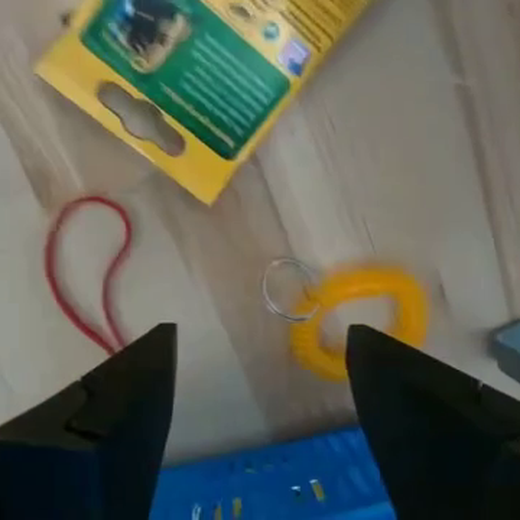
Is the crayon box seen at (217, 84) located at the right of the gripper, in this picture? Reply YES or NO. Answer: NO.
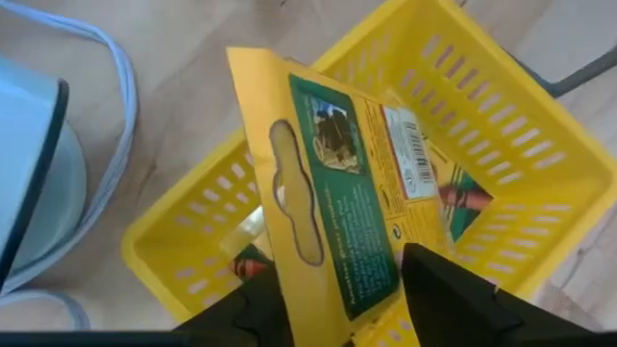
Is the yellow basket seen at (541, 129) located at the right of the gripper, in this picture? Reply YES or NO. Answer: YES.
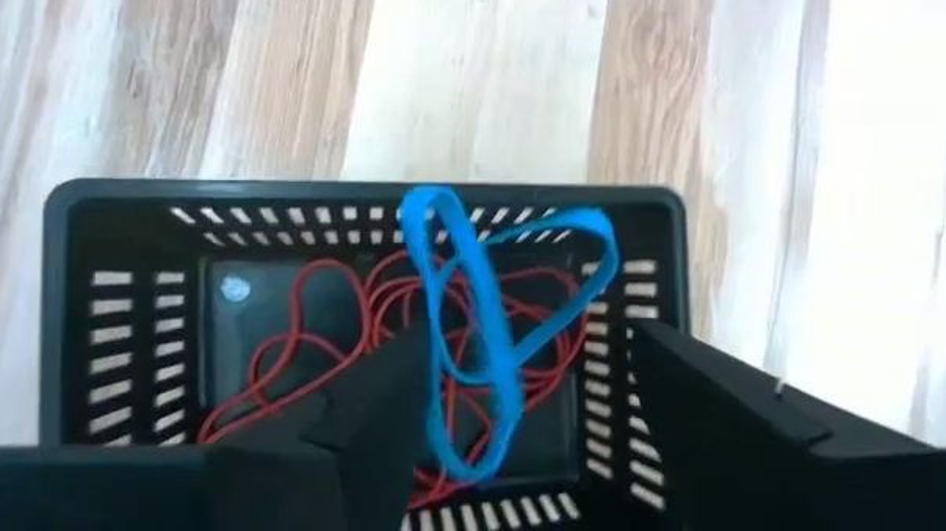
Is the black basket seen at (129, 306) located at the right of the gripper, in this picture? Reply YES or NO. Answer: NO.
